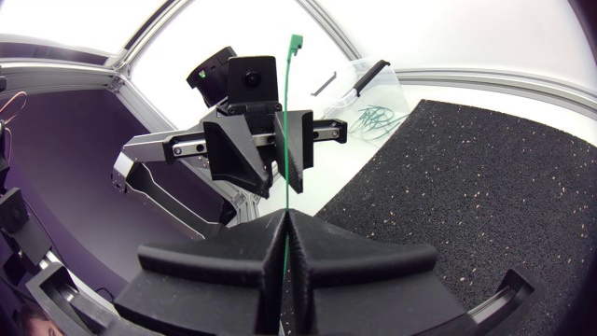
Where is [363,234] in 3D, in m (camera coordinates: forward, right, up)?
(0.353, 0.134, -0.141)

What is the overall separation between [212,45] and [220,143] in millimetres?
695

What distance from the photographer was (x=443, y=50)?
40.4 centimetres

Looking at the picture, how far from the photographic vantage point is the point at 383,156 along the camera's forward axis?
45.7 cm

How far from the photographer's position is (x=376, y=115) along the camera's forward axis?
1.982 feet

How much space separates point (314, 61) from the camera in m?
0.77

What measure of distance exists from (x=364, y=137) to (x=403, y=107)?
0.14 m

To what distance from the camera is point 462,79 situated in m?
0.37

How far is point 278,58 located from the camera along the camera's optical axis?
73.7 cm

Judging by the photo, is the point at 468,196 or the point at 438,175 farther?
the point at 438,175

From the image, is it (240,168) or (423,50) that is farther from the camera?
(423,50)

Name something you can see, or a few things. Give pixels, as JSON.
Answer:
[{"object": "transparent bin", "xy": [378, 89]}]

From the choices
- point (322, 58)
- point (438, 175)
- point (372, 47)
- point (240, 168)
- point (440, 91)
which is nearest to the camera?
point (240, 168)

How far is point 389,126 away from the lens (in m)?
0.53

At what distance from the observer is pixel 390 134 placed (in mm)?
501

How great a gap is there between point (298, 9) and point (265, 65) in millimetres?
724

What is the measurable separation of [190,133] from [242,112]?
0.05 m

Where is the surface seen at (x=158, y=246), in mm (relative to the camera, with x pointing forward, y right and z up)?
(39, -31, -21)
